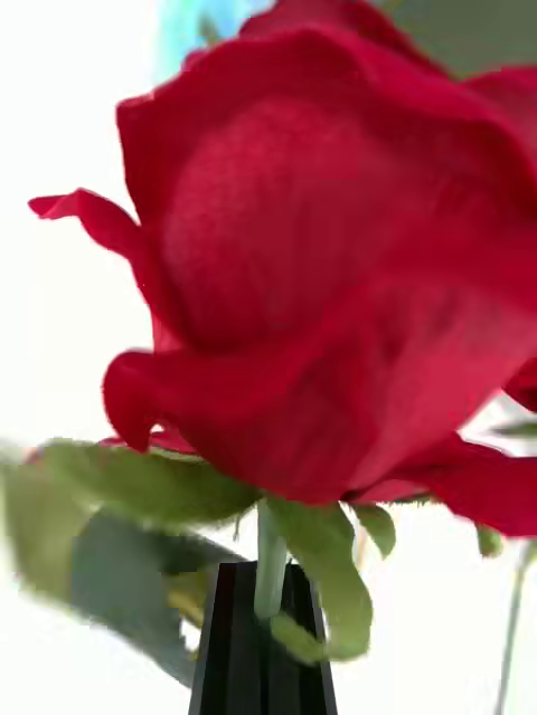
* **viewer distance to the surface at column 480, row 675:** 22.4 cm
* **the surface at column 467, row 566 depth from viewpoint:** 20.6 cm
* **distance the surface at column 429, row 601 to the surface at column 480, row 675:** 6.3 cm
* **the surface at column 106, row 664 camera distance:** 16.8 cm
